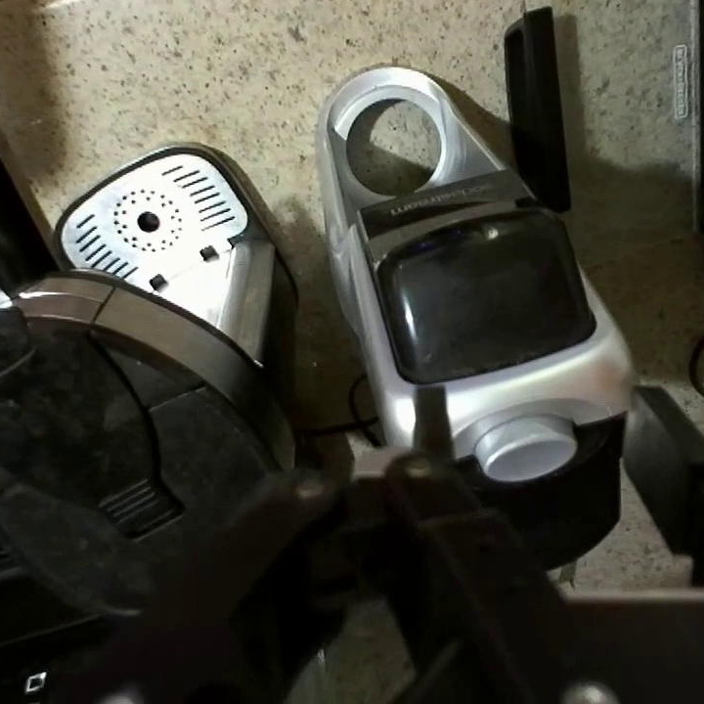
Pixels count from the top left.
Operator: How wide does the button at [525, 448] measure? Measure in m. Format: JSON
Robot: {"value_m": 0.025}
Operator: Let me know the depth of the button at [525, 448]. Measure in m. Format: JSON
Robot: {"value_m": 0.278}
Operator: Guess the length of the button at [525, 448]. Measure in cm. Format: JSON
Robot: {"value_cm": 3.8}
